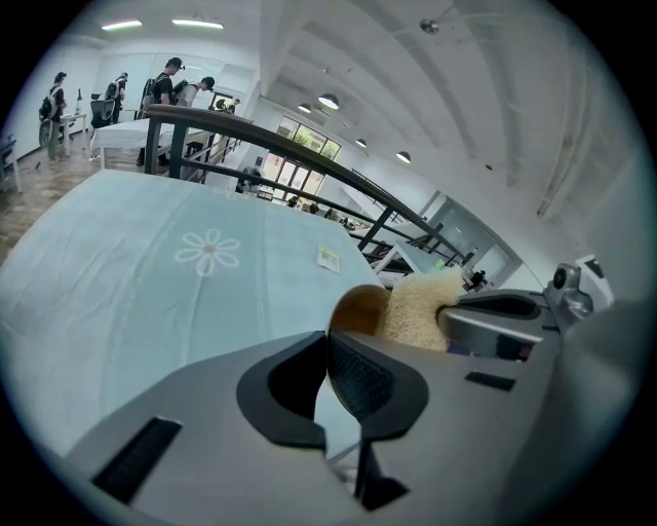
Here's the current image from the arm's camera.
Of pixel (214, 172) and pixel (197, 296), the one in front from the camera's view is pixel (197, 296).
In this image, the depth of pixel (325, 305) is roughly 15 inches.
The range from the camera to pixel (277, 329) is 11 inches.
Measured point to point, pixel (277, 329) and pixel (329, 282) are 8 inches apart.
